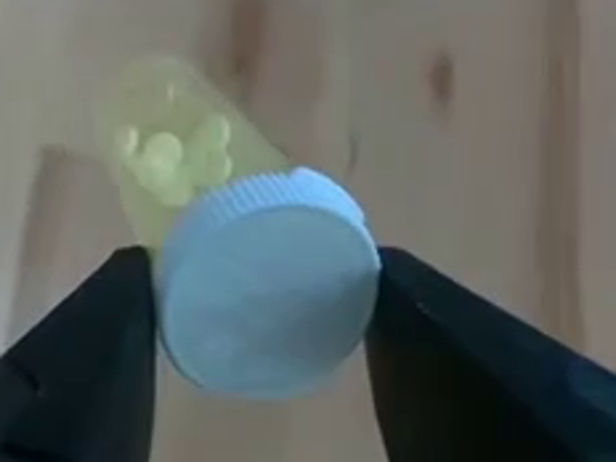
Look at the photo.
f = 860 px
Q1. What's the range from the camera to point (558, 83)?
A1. Approximately 30.2 centimetres.

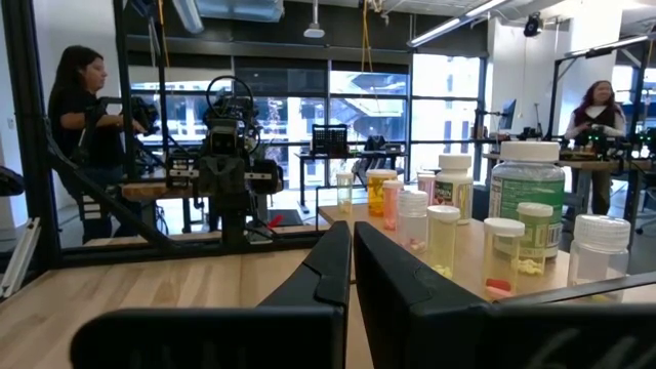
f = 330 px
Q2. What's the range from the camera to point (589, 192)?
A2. Approximately 289.5 centimetres.

